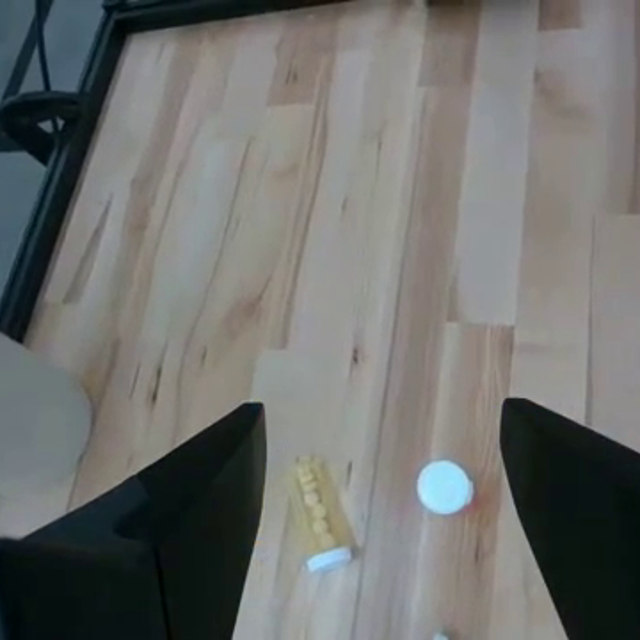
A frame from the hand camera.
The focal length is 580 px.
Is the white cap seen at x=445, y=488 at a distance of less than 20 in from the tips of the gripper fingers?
yep

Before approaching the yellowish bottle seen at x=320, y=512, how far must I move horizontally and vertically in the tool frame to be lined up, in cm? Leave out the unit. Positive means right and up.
[-1.5, -18.2]

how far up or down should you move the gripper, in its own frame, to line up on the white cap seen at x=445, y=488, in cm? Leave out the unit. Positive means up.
-12.1

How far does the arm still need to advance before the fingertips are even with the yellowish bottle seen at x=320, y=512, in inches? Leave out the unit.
8.2

